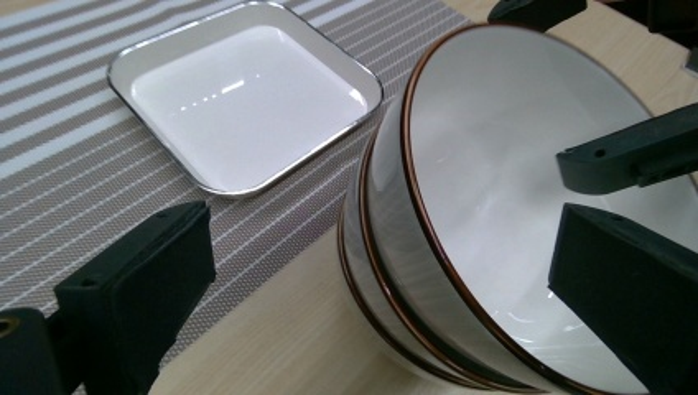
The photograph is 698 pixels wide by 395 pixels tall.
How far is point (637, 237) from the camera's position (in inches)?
2.81

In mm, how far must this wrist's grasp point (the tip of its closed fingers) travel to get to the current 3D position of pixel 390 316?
32

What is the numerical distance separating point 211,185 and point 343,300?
0.354 feet

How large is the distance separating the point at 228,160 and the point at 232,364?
0.12m

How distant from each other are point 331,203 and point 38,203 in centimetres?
17.0

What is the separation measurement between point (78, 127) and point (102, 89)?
37mm

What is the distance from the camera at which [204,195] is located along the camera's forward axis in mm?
222

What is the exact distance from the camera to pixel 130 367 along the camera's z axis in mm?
63

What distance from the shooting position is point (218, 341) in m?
0.18

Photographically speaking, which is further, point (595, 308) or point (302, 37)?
point (302, 37)

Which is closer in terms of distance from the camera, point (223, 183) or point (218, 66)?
point (223, 183)

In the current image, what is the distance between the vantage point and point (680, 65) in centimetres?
36.5

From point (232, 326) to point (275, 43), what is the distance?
22.7cm

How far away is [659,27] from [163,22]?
0.33 meters

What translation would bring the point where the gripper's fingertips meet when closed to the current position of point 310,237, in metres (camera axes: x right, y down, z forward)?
(-0.033, 0.017, 0.103)

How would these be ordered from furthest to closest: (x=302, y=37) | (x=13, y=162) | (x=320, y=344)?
(x=302, y=37)
(x=13, y=162)
(x=320, y=344)

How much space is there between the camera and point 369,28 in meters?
0.33

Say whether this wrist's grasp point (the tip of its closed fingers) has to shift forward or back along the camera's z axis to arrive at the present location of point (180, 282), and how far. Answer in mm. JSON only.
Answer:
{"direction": "back", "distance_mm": 33}

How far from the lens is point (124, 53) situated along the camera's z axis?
0.813 ft

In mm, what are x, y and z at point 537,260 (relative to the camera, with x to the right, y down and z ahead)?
(82, 27, 155)

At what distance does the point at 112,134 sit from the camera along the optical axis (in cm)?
23.5

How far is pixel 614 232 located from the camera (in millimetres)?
74

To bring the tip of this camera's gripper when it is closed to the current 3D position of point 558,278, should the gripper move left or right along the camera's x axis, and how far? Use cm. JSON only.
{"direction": "right", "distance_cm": 4.5}

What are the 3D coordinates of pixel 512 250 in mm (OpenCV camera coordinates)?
(72, 24, 158)

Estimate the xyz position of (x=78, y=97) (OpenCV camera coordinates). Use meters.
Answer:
(-0.189, -0.070, 0.247)

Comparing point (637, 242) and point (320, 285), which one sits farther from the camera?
point (320, 285)

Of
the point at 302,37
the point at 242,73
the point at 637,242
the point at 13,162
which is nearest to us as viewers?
the point at 637,242
